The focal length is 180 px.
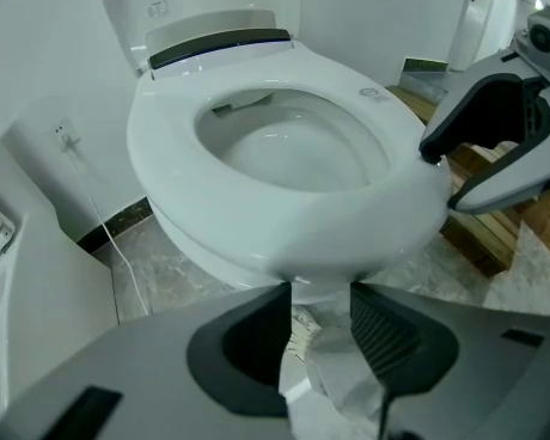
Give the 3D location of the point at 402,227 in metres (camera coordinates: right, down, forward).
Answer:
(0.074, 0.007, 0.089)

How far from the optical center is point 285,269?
9.1cm

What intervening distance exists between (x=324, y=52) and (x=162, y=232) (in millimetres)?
972

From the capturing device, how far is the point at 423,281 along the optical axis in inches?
17.24

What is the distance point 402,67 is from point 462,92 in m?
1.218

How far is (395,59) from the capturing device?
63.1 cm

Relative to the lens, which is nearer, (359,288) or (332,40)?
(359,288)

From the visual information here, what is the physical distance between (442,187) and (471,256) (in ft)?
2.017

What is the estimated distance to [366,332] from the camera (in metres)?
0.077

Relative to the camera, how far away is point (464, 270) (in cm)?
39.8

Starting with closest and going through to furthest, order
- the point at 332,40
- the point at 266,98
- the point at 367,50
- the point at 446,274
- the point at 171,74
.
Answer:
the point at 171,74
the point at 266,98
the point at 446,274
the point at 332,40
the point at 367,50

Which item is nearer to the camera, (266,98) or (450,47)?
(266,98)

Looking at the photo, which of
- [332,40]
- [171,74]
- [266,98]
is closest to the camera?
[171,74]

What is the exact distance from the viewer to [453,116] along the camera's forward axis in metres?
0.075

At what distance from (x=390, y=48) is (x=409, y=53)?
0.231 m

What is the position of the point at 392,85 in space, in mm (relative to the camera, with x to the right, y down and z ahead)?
(709, -848, 781)

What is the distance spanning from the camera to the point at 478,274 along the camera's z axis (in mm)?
370

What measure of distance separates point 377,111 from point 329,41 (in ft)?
2.284

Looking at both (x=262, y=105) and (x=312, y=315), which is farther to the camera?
(x=312, y=315)

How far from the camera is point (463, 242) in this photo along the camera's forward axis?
1.309 ft

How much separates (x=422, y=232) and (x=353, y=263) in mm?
50

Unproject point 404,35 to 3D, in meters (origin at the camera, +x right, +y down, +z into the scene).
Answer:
(0.659, -1.019, 0.509)

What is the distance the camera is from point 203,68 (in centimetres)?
26.4
